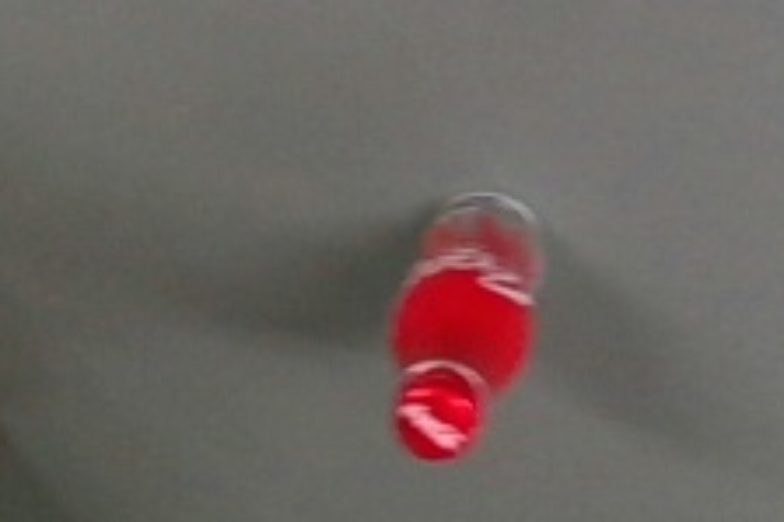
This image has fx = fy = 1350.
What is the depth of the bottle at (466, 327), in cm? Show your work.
Actual size ≈ 5.2 cm
Edge pixels: (393, 319), (532, 336)
Apparent size = sqrt((532 - 393)^2 + (336 - 319)^2) = 140 px
Depth = focal length * actual size / apparent size = 1350 * 5.2 / 140 = 50.1 cm
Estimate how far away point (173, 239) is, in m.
0.620
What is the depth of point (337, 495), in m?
0.649
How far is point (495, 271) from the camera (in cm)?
51.7
